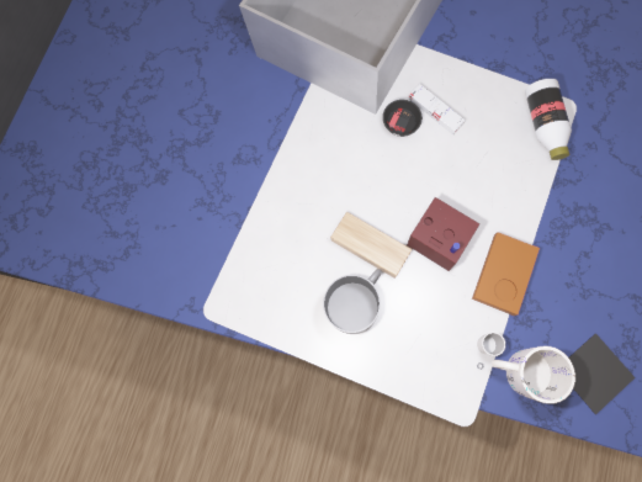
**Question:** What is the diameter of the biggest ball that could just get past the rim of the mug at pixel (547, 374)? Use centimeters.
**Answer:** 6.7 cm

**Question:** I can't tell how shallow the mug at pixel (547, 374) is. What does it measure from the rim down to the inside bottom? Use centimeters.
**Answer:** 8.1 cm

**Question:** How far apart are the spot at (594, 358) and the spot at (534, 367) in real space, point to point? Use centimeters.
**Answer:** 9.5 cm

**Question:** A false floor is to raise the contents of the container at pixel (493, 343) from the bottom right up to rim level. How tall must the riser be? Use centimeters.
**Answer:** 4.5 cm

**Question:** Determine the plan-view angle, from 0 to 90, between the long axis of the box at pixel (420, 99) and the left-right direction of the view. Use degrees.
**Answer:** 43 deg

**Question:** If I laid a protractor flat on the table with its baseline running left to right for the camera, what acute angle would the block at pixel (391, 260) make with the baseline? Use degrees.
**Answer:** 32 deg

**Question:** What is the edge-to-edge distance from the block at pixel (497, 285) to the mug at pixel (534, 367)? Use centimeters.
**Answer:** 5.1 cm

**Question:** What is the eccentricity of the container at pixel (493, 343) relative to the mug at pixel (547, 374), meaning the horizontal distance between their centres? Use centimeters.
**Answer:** 7.5 cm

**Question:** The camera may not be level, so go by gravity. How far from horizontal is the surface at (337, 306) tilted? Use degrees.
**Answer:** 0 deg

